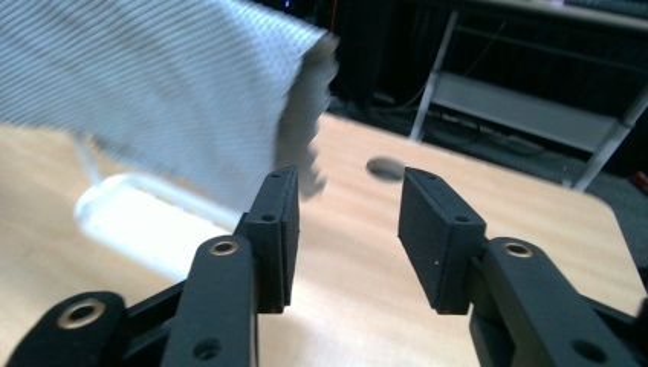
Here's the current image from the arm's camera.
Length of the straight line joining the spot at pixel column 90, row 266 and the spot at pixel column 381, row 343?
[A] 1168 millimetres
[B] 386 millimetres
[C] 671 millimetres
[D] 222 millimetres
D
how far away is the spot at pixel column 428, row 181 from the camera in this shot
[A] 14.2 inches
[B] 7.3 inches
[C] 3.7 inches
C
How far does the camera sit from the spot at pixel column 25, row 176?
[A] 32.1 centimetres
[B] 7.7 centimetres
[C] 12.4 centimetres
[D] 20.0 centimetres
A
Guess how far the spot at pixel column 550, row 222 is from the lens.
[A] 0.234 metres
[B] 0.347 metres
B
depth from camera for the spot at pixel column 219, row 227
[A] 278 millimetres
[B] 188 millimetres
A
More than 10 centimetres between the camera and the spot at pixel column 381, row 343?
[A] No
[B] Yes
B
